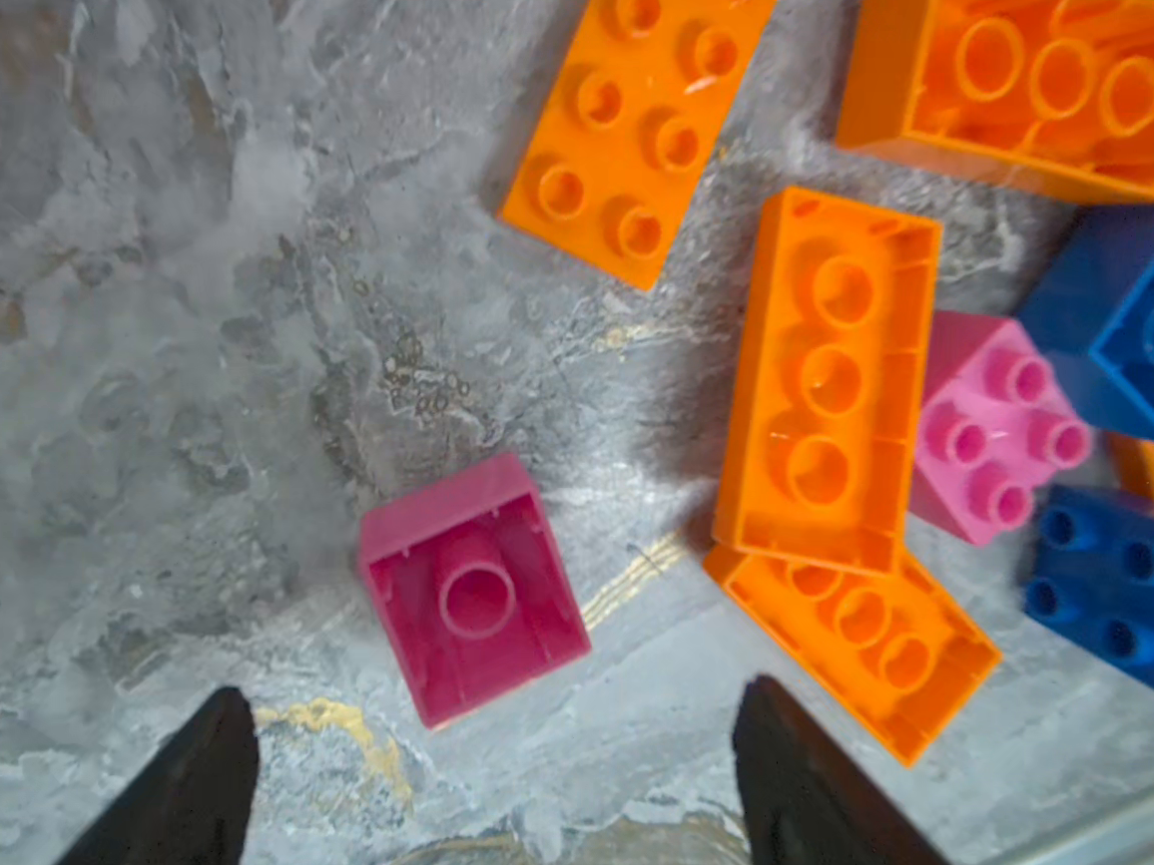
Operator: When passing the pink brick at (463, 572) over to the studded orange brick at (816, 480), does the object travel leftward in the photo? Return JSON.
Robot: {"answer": "no"}
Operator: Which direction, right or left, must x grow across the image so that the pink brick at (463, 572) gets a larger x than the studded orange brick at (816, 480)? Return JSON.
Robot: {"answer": "left"}
